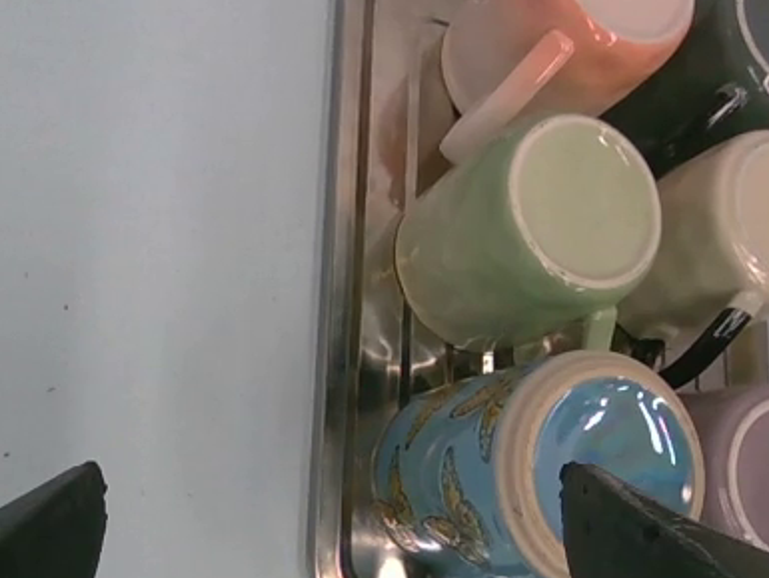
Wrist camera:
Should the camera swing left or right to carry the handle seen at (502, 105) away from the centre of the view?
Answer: left
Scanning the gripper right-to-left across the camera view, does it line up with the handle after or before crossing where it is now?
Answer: before
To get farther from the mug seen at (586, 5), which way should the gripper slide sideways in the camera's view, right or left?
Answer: left
